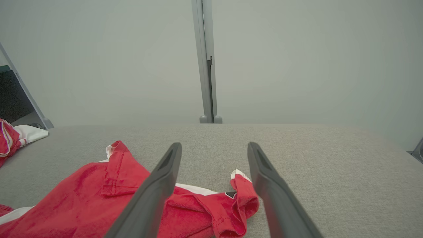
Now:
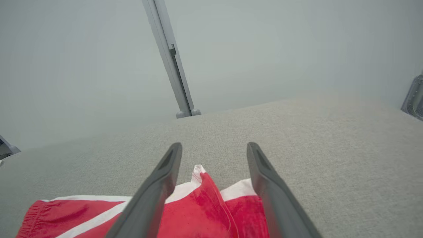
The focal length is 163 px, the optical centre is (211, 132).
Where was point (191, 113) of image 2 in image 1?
[213, 119]
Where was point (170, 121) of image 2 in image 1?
[202, 125]
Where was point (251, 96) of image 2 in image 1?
[272, 113]
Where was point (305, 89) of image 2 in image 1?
[324, 116]
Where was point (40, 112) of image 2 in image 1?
[79, 93]
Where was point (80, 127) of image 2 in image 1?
[111, 113]
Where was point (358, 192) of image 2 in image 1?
[357, 213]
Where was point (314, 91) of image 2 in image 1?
[332, 119]
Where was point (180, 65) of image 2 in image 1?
[213, 75]
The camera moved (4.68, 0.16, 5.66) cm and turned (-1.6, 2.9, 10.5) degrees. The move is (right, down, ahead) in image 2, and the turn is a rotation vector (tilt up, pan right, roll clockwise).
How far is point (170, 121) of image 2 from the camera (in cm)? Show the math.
Match in image 1: (202, 125)
Lens distortion: small
Without the rotation = (202, 125) rotated by (1.6, -2.9, -10.5) degrees = (192, 123)
Parallax in x = 192 - 170 = 22 px
Pixels from centre = 192 - 211 = -19 px
Depth = (focal length × move right - pixels from centre × move ahead) / parallax = (163 × 4.68 - (-19) × 5.66) / 22 = (762.84 - (-107.54)) / 22 = 870.38 / 22 = 39.6 cm
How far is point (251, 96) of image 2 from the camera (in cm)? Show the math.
Match in image 1: (272, 113)
Lens distortion: small
Without the rotation = (272, 113) rotated by (1.6, -2.9, -10.5) degrees = (258, 99)
Parallax in x = 258 - 251 = 7 px, too small to triangulate
Estimated depth ≈ 69.9 cm
